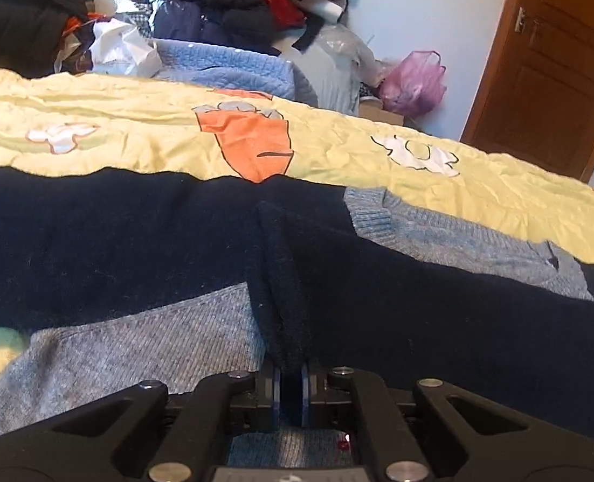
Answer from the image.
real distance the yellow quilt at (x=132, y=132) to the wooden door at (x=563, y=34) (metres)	2.300
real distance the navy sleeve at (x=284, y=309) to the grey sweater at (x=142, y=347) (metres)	0.057
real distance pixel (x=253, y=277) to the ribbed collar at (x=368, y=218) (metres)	0.108
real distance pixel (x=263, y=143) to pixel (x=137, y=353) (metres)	0.230
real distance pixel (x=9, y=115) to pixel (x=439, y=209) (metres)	0.392
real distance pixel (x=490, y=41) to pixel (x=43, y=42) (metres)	2.050
